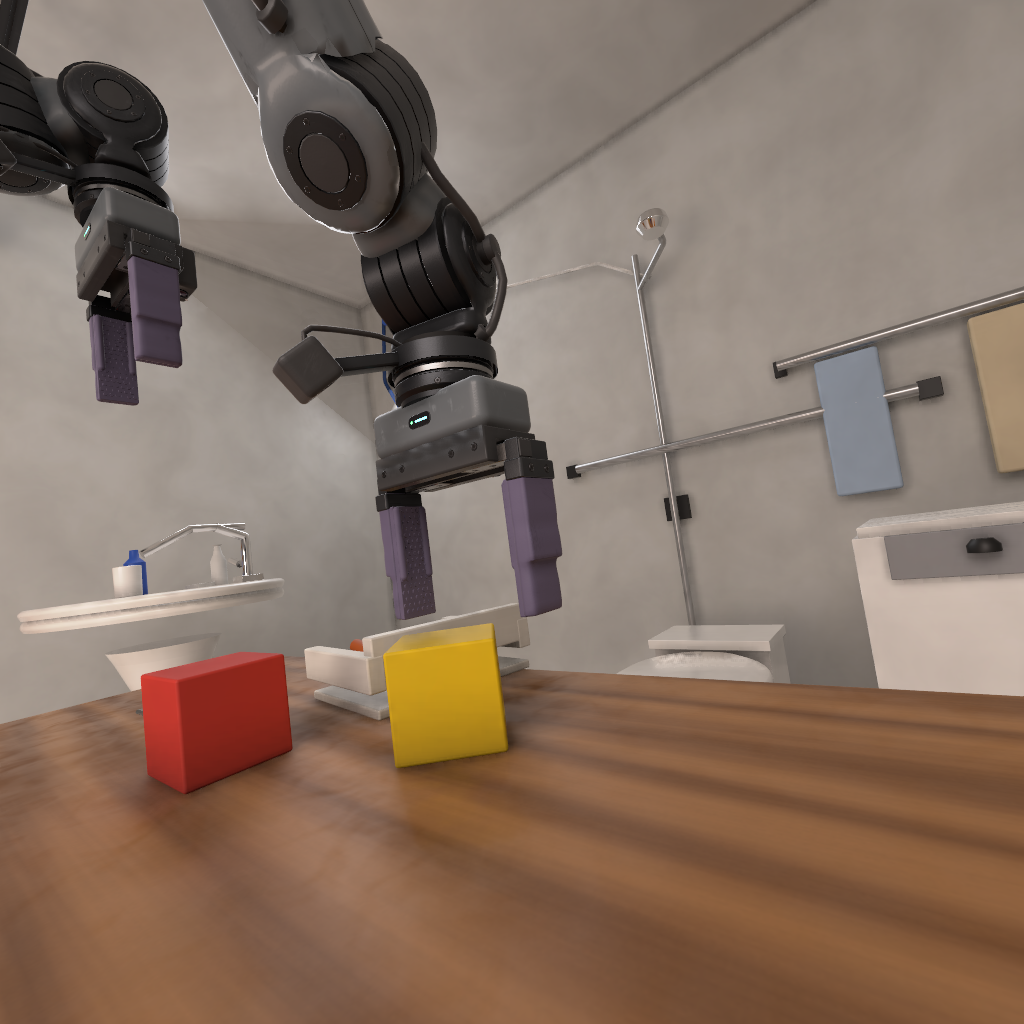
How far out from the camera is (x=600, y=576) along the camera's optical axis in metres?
2.332

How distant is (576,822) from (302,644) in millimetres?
2887

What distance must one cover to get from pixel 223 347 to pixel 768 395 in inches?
105.47

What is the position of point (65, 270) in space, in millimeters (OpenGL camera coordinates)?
(-1965, 1063, -2186)

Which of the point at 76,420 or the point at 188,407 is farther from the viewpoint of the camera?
the point at 188,407

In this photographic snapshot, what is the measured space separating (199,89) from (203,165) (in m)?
0.374

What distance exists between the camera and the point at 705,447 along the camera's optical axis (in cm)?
202.6

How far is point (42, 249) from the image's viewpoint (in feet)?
7.005

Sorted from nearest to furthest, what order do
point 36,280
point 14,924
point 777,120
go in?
point 14,924 → point 777,120 → point 36,280

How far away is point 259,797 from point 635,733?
0.689ft

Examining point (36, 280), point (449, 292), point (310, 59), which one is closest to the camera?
point (310, 59)

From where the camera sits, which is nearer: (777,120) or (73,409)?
(777,120)

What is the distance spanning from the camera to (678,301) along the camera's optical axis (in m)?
2.082

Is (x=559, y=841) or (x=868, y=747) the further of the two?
(x=868, y=747)

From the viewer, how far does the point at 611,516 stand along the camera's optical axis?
2291 millimetres

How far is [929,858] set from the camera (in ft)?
0.517

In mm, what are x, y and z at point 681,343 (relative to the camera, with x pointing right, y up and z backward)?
(709, 705, -2077)

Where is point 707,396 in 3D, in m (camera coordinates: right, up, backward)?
(0.794, 0.469, -2.017)

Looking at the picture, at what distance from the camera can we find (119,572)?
1447 mm

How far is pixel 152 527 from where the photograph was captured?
7.529 feet

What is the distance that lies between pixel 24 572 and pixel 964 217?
3521 millimetres

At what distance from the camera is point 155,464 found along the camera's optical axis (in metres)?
2.342

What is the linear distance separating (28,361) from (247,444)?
0.891 meters
